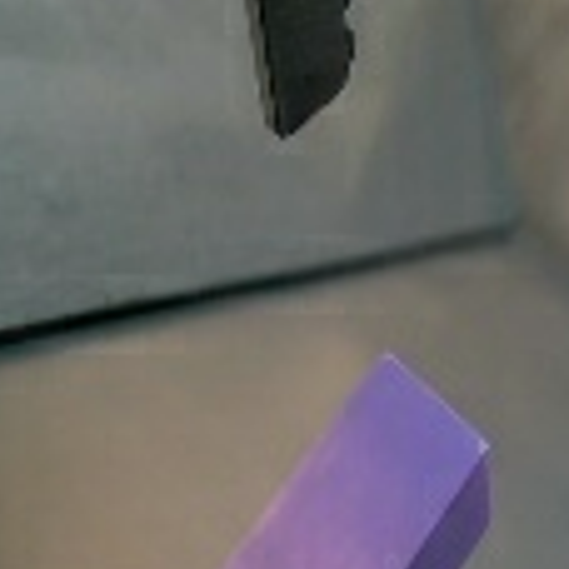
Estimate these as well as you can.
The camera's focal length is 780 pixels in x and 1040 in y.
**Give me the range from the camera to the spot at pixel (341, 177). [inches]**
The depth is 18in.

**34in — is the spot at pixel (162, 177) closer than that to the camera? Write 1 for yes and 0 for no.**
1

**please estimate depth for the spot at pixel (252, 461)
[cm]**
The camera is 30cm from the spot at pixel (252, 461).

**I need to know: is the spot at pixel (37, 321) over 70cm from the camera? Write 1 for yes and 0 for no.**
0

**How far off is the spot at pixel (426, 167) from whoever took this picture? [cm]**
52cm or so.

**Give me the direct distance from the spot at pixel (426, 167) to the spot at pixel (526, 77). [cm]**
That's roughly 13cm.

